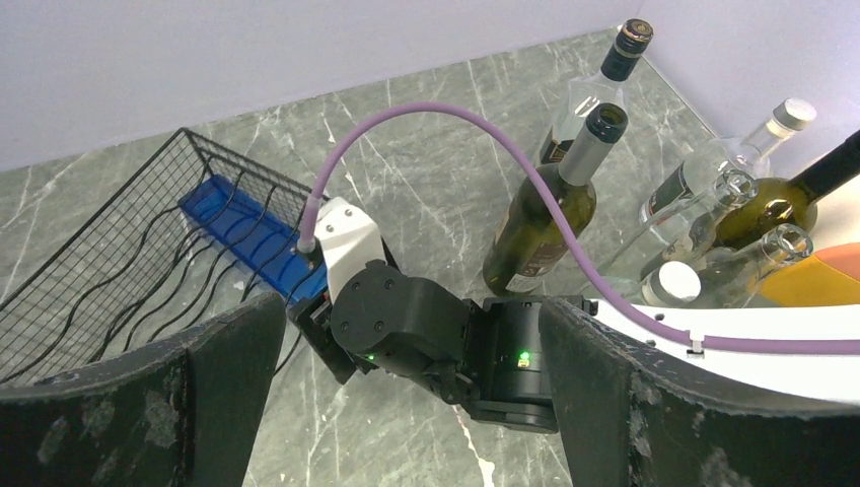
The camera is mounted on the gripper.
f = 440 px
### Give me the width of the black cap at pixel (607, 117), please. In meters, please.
Around 0.027 m.

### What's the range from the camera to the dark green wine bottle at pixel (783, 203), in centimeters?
Around 40.2 cm.

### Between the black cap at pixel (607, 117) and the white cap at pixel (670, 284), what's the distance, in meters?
Around 0.134 m.

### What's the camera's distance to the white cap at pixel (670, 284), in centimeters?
Around 32.8 cm.

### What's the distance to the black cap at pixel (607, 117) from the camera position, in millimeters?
Around 318 mm.

